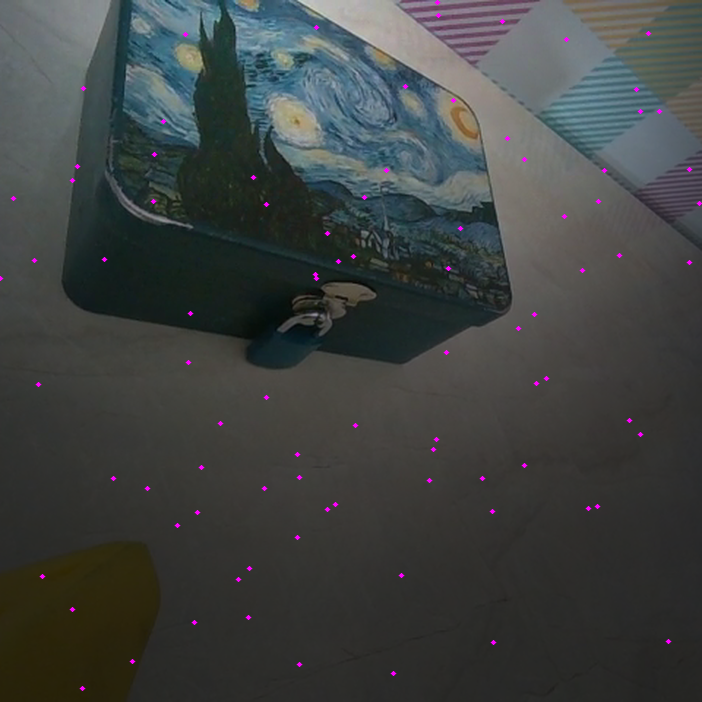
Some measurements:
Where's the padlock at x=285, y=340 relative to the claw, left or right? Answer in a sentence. The answer is left.
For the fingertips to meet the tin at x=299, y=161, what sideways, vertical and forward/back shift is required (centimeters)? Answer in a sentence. It needs 5.1 centimetres to the left, 4.3 centimetres up and 15.2 centimetres forward.
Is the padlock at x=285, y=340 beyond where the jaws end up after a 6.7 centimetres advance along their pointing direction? yes
